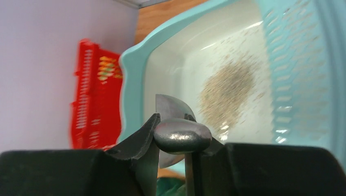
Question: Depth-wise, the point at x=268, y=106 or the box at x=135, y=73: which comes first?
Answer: the point at x=268, y=106

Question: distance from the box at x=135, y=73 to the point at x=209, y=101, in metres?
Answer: around 0.229 metres

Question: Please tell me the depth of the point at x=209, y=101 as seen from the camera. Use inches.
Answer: around 17.5 inches

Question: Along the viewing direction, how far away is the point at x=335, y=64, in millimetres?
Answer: around 179 millimetres

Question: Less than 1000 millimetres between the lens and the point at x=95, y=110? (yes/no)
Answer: yes

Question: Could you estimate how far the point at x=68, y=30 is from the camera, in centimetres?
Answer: around 77.4 centimetres

